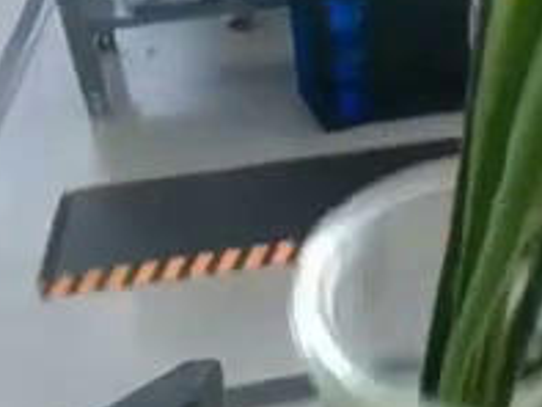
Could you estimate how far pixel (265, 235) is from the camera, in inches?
92.3 in.

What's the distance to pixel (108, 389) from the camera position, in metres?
1.845 m.

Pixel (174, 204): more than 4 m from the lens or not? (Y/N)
N.

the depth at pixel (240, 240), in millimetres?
2325 mm.

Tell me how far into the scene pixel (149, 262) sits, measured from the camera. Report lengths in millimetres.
2252 mm.

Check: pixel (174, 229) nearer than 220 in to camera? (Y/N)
Y.

